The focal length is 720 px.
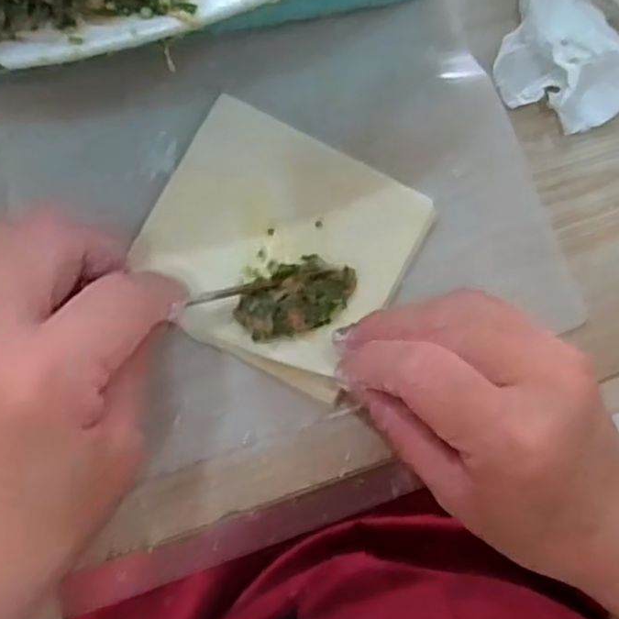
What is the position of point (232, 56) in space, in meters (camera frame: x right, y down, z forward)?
(-0.032, -0.109, 0.319)

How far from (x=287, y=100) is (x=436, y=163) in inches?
2.66

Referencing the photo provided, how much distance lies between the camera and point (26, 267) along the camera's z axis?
0.218 meters

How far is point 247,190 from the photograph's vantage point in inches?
11.81

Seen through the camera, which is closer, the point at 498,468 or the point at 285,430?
the point at 498,468

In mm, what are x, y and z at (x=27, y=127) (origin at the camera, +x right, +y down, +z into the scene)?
(-116, -75, 313)

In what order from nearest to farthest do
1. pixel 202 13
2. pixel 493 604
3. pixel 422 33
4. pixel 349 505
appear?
pixel 202 13
pixel 349 505
pixel 422 33
pixel 493 604

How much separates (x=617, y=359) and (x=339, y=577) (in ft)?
0.845

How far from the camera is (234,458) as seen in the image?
28.3cm

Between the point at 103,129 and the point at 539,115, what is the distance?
18.6 cm

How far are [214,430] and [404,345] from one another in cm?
9.3

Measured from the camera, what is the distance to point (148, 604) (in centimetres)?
49.9

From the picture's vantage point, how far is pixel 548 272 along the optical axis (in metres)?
0.289

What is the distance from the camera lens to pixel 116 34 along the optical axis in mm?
210

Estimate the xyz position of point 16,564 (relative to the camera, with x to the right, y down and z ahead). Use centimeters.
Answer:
(-8.3, 7.3, 21.4)

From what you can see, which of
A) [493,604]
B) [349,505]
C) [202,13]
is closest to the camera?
[202,13]

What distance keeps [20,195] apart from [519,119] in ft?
0.688

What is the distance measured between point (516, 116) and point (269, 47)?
0.112m

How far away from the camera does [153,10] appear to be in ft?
0.690

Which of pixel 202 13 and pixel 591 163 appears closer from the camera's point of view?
pixel 202 13

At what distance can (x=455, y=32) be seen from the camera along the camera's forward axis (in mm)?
316

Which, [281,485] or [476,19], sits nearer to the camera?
[281,485]

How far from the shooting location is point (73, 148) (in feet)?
1.014
